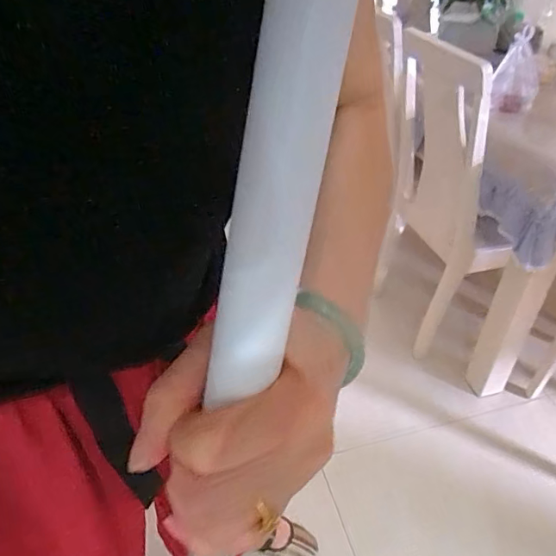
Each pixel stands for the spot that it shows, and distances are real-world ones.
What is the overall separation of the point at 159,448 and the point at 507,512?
1.282 metres

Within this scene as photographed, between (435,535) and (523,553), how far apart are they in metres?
0.215

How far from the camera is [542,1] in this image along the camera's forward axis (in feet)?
6.102

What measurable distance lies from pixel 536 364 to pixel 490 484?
46.1 cm

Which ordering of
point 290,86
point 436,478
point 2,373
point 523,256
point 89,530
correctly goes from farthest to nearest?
point 436,478
point 523,256
point 89,530
point 2,373
point 290,86

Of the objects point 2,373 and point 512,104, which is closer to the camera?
point 2,373

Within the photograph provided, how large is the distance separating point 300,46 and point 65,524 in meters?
0.457

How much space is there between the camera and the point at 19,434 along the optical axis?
38.5 centimetres

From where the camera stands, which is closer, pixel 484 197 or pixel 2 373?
pixel 2 373

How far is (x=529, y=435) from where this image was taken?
4.676ft

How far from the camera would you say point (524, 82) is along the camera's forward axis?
4.211 ft

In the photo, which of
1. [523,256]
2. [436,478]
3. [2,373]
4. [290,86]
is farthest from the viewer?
[436,478]

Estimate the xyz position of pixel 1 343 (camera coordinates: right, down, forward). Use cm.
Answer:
(-19.0, 4.7, 35.2)

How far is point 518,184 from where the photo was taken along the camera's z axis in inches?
45.19

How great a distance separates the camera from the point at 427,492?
121.7 centimetres

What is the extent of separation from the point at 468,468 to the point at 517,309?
0.464 meters

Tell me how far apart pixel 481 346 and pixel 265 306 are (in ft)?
4.685

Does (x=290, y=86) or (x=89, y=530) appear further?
(x=89, y=530)

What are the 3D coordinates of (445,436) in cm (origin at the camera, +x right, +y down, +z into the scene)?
(48.9, 46.3, 132.5)

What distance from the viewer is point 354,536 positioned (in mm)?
1126

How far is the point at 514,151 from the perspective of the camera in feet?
3.919

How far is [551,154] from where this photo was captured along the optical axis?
113.7cm

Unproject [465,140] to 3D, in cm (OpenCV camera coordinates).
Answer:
(48.8, -35.1, 123.2)
